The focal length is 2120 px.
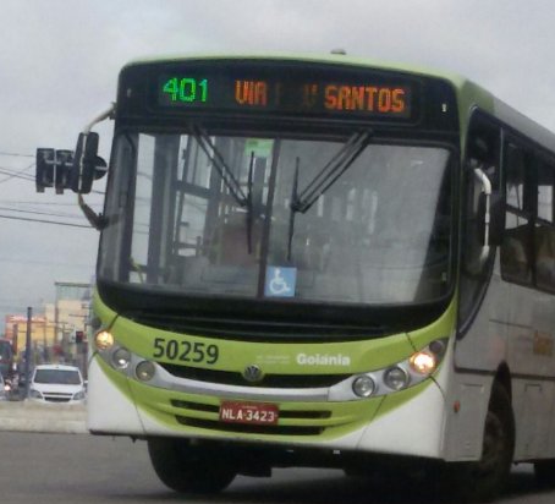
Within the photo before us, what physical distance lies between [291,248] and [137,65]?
2090 millimetres

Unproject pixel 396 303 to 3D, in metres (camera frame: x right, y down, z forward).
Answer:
(0.86, 0.37, 15.26)

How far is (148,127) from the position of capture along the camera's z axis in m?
16.1

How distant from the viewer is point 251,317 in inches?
606

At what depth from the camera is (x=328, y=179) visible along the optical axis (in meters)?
15.5

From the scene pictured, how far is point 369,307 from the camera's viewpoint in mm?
15228

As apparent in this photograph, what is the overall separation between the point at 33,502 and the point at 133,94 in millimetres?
3167

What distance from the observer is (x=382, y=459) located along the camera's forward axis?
15.7 metres

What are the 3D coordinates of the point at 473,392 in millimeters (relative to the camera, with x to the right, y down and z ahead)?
(1511, 1078, 16320)

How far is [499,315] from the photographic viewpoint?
16961 mm

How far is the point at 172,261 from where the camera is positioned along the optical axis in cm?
1566

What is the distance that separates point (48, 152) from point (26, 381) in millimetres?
17224

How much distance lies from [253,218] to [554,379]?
5.08 meters

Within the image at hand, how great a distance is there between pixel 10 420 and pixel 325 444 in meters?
25.6

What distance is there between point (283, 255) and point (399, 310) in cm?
94

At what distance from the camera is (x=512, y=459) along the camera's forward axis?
17.8 metres

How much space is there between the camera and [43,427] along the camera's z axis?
131 feet

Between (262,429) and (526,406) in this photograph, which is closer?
(262,429)

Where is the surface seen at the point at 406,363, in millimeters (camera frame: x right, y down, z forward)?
(933, 809, 15335)

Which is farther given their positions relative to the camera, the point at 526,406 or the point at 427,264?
the point at 526,406
